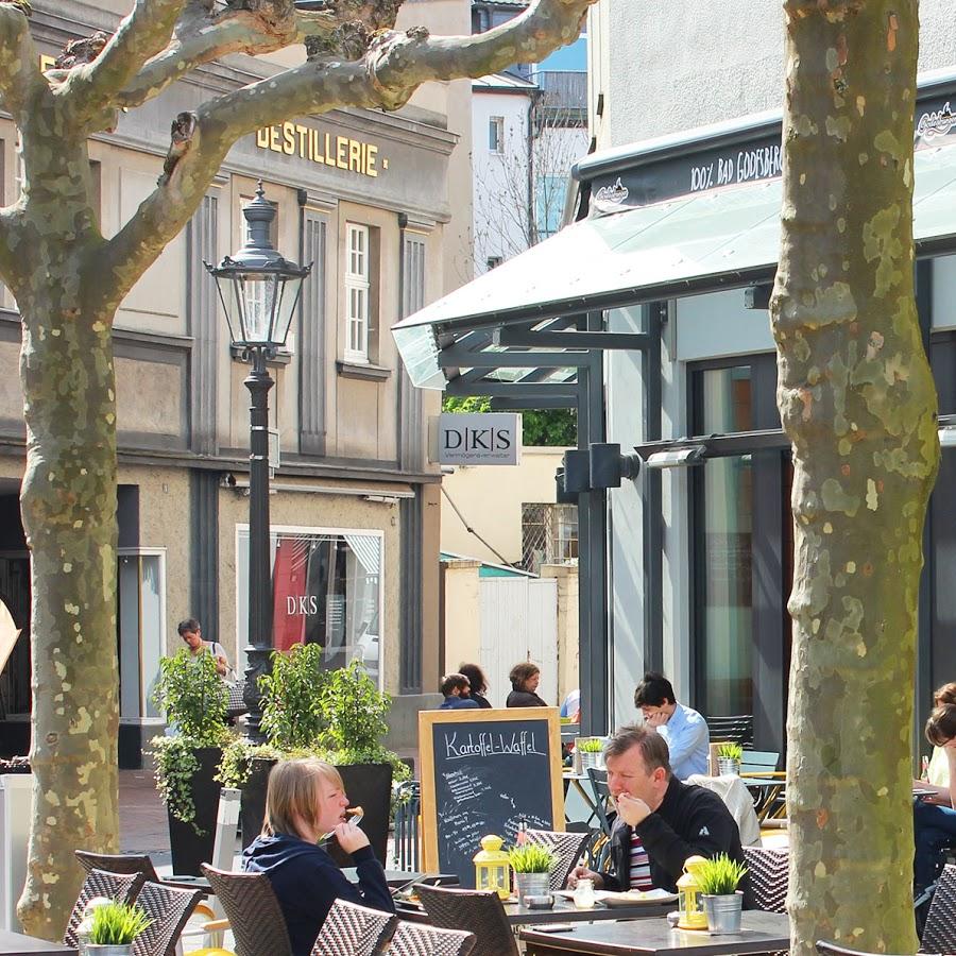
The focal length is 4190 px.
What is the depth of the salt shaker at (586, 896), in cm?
1606.2
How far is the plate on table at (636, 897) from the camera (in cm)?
1593.7
